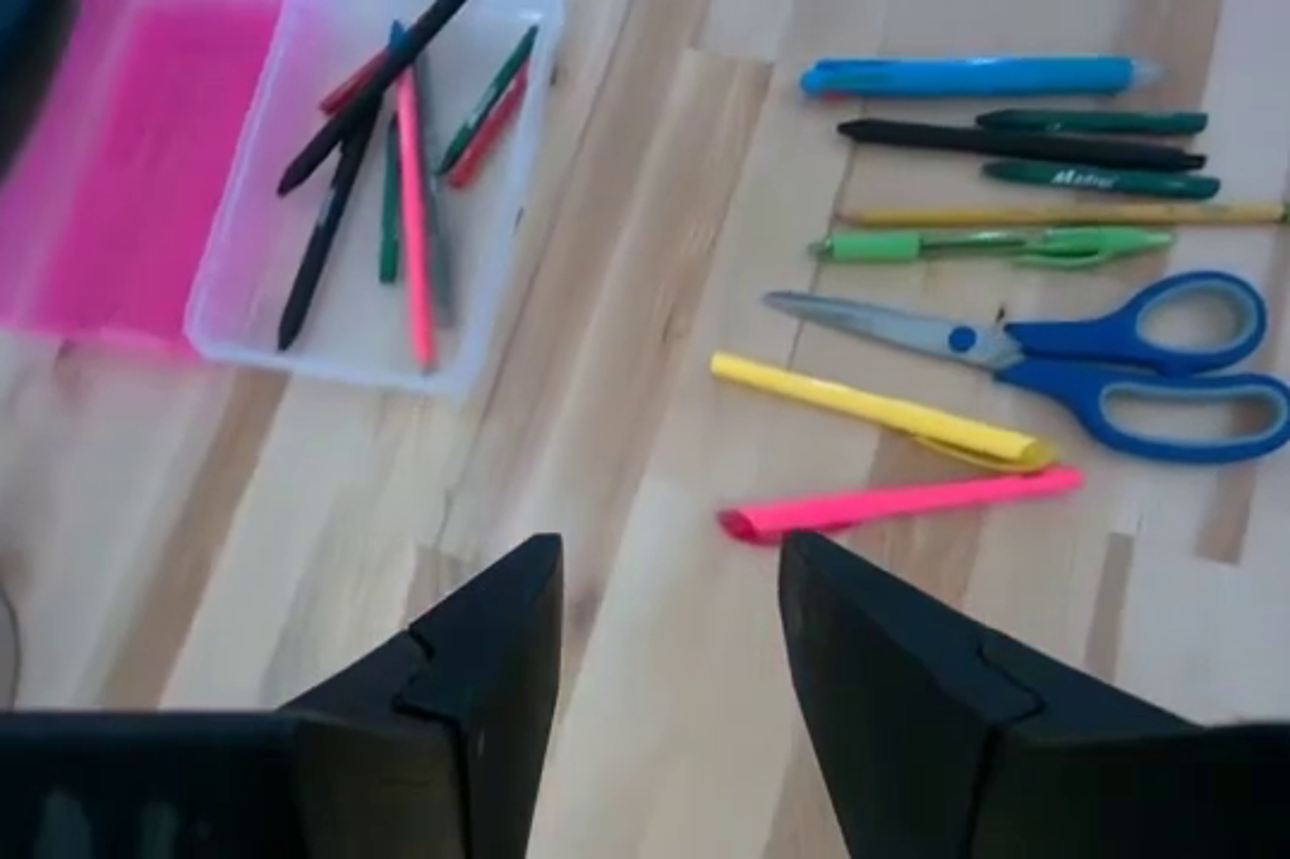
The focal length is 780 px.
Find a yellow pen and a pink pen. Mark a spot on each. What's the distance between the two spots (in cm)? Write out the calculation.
Yellow pen: at (991, 447), depth ~ 29.9 cm
Pink pen: at (756, 524), depth ~ 30.8 cm
Gap in the image plane ~ 9.5 cm
Depth gap = 30.8 - 29.9 = 0.9 cm
Distance = sqrt(gap in the image plane**2 + depth gap**2) = sqrt(9.5**2 + 0.9**2) = 9.5 cm
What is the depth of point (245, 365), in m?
0.37
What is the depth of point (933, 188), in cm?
33.4
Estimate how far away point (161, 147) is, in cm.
40.5
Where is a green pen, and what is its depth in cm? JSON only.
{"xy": [516, 58], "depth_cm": 37.6}
